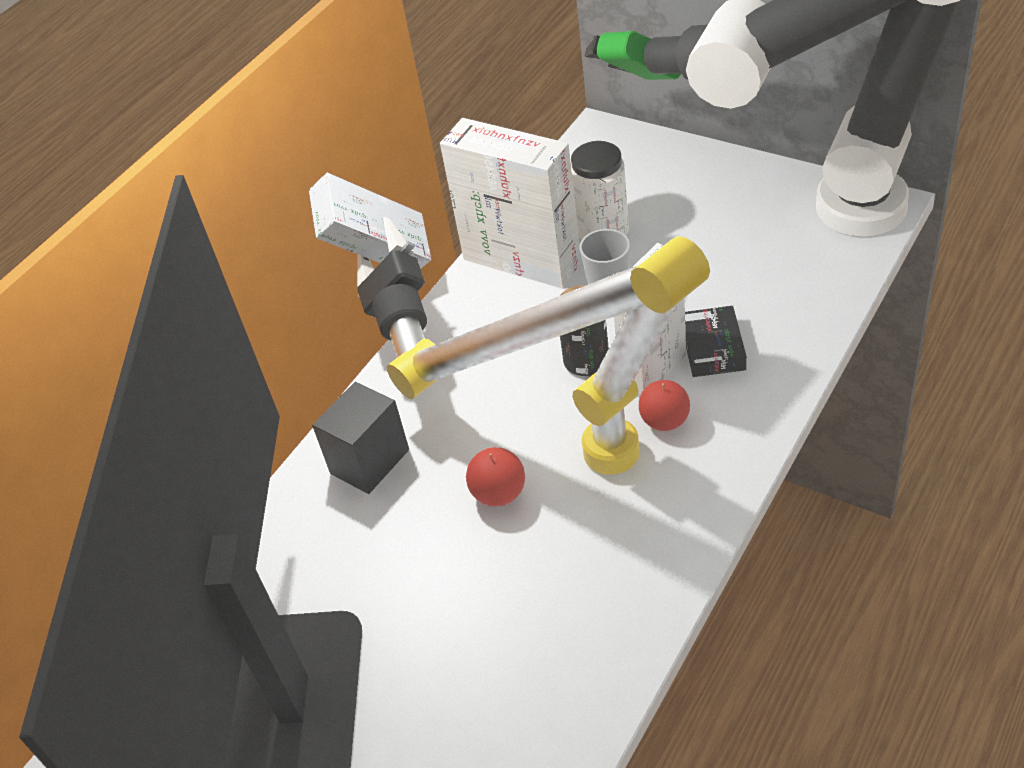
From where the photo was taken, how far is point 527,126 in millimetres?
3367

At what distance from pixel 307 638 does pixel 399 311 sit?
42.0 cm

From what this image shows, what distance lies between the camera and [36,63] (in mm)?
3896

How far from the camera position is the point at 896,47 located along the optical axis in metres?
1.543

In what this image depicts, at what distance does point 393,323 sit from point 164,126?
89.21 inches

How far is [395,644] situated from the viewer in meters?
1.403

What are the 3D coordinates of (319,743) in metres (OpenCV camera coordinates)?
(-0.203, 0.379, 1.322)

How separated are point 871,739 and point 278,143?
1376 mm

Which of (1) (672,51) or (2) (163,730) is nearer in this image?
(2) (163,730)

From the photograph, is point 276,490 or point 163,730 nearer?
point 163,730

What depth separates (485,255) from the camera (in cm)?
178.7

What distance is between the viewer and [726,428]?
1.551 meters

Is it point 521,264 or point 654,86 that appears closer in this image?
point 521,264

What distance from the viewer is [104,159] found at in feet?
11.501

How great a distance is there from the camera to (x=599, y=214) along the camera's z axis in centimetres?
174.9

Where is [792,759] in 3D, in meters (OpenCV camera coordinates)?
(0.469, 0.628, 2.098)

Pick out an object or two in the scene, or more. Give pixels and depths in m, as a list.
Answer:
- jar (599, 188): 1.715 m

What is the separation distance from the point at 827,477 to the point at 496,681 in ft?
4.029
